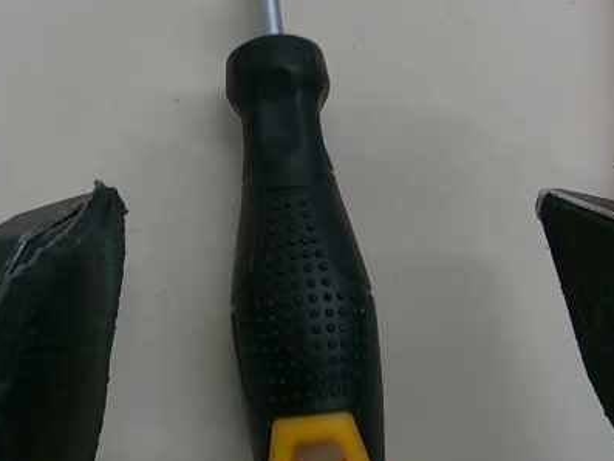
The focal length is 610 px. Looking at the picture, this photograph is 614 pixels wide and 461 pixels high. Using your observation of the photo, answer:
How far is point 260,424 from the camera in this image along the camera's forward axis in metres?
0.105

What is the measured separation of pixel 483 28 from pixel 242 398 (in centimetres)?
9.7

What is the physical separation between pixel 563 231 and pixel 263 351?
53 millimetres

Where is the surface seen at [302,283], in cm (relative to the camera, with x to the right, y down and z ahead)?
(-0.1, 0.9, 10.7)

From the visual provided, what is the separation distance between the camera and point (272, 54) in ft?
0.396

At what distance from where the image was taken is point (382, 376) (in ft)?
0.378

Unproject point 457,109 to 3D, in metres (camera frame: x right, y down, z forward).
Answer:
(0.033, -0.027, 0.133)

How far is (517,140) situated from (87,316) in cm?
9.6

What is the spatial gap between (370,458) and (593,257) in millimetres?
47

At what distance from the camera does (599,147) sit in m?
0.130

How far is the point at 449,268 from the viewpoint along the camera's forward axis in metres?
0.120

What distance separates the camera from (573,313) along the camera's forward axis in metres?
0.091

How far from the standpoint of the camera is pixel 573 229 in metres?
0.090

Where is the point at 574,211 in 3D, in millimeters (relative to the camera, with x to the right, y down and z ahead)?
(39, -3, 90)

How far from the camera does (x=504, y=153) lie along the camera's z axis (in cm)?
13.0

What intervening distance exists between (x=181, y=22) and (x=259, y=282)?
68 millimetres

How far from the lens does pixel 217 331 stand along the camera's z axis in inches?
4.73

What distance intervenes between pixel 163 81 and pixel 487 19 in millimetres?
77
